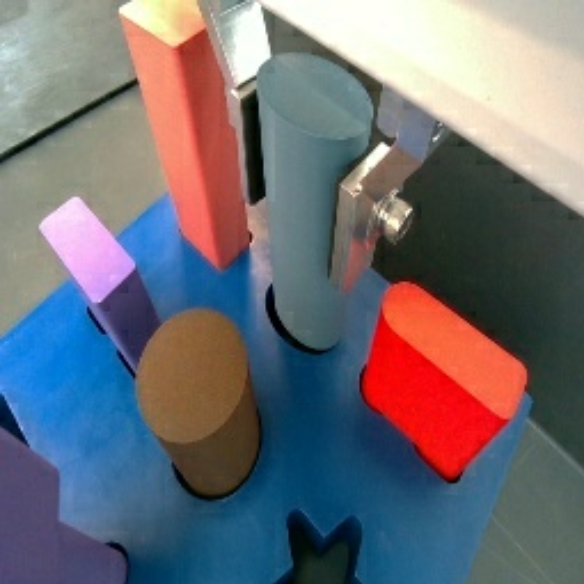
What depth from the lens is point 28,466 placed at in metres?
0.089

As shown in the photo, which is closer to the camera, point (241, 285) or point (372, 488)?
point (372, 488)

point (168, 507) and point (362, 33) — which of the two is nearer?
point (362, 33)

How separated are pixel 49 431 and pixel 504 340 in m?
0.254

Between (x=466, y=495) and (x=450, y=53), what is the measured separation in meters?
0.140

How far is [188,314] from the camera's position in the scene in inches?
5.39

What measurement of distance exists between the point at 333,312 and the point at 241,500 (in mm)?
74

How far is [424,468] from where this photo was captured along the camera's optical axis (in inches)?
6.30

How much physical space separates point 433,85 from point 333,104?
4.6 cm

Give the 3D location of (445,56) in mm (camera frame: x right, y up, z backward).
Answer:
(30, 35, -70)

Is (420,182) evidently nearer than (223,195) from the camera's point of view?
No

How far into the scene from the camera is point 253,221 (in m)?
0.230

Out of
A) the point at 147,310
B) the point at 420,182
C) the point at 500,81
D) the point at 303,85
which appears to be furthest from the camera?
the point at 420,182

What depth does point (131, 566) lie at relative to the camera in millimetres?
144

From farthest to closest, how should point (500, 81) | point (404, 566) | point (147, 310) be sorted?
point (147, 310), point (404, 566), point (500, 81)

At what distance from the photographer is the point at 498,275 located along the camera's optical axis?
21.1 cm

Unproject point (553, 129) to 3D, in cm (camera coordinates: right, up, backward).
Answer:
(4.5, 2.1, -6.1)

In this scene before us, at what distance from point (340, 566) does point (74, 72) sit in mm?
421

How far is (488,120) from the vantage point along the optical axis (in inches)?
2.68

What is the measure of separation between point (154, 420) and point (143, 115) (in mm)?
325

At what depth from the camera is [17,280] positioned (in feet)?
0.904

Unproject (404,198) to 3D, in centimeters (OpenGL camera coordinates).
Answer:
(7.6, 4.8, -24.2)

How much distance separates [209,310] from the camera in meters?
0.138
